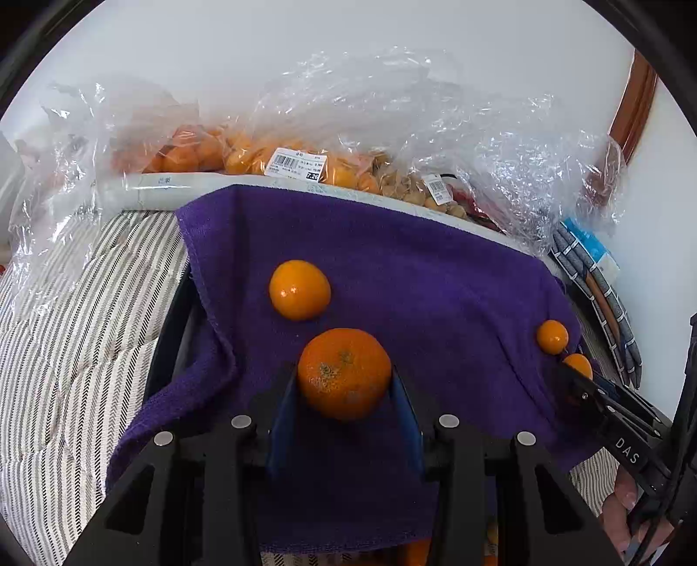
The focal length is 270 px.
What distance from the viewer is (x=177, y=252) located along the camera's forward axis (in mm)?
169

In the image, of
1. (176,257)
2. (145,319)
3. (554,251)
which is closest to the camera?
(145,319)

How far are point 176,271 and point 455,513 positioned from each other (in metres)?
0.20

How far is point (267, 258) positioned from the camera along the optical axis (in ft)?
0.57

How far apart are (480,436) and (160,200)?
256mm

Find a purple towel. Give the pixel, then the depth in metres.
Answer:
(414,270), 0.209 metres

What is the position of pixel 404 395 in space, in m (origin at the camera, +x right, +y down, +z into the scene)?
(0.022, 0.035, 0.093)

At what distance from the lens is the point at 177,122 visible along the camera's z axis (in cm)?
18.2

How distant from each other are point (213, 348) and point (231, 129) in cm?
26.3

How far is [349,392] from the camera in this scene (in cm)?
9.9

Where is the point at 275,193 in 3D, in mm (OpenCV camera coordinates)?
(-50, -78, 179)

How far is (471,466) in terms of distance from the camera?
0.179 ft

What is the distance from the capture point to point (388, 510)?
9.8 cm

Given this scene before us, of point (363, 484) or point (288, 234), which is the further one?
point (288, 234)

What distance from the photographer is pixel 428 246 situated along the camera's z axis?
0.710ft

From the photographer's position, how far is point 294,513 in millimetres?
90

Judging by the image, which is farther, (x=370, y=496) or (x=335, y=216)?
(x=335, y=216)

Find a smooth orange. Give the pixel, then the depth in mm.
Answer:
(299, 290), 138 mm

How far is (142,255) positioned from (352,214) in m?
0.17
